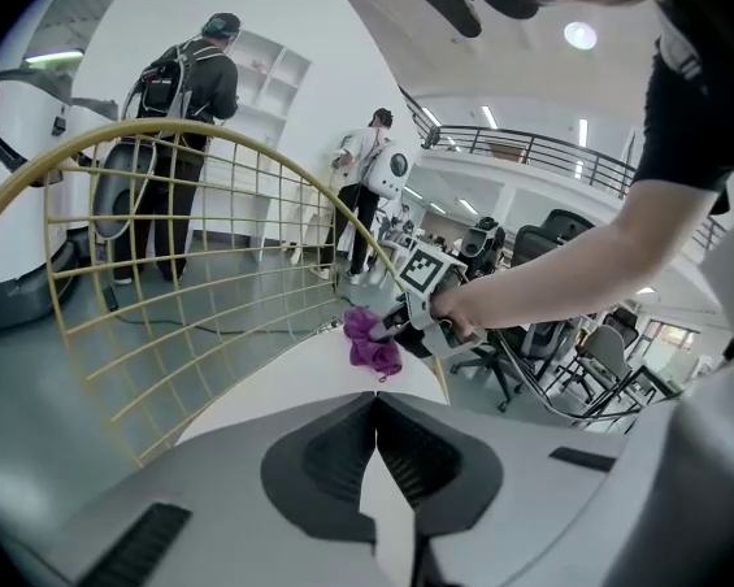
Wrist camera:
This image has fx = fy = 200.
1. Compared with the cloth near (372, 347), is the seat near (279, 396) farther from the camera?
no
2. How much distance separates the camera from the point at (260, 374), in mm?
roughly 248 millimetres
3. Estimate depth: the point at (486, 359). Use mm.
roughly 1139 millimetres
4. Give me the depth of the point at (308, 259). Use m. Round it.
roughly 2.18 metres
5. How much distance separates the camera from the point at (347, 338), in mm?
roughly 370 millimetres
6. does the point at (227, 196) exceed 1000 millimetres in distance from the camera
yes
